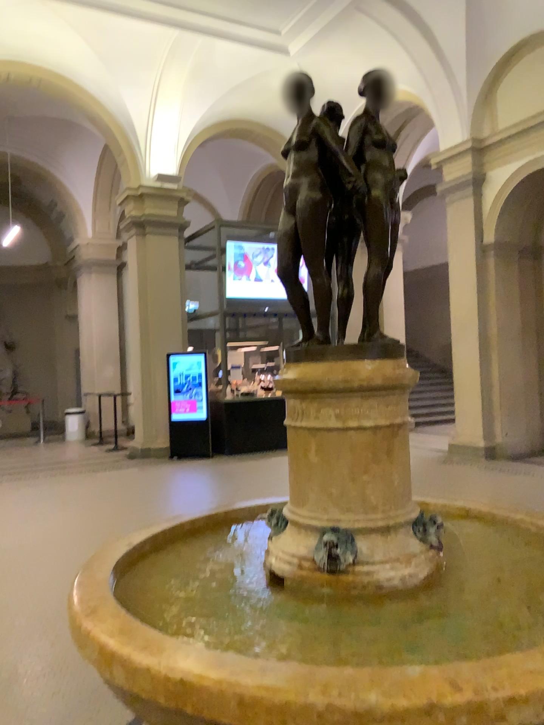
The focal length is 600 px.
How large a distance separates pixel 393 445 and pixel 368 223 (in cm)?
77

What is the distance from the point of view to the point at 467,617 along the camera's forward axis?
1929mm

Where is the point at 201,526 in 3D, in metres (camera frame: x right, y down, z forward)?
(-0.33, 0.80, 2.81)

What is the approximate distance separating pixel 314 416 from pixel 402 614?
0.70m

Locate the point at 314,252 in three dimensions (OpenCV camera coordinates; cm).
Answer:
(15, -36, 209)

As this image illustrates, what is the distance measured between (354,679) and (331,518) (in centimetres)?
69

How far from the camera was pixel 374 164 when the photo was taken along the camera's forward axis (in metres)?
2.13

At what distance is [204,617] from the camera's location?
6.56 feet

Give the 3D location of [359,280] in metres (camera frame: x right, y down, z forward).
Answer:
(0.32, -0.26, 2.14)

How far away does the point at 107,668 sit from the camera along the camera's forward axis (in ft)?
5.07

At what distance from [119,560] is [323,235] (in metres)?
1.45

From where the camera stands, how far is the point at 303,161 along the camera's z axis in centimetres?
219

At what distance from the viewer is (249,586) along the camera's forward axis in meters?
2.17

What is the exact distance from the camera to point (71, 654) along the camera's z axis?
10.6 ft

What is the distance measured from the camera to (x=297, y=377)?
81.3 inches

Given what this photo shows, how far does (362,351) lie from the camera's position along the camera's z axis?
204 centimetres

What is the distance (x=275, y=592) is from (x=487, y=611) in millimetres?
703

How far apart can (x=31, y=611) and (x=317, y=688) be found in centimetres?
306
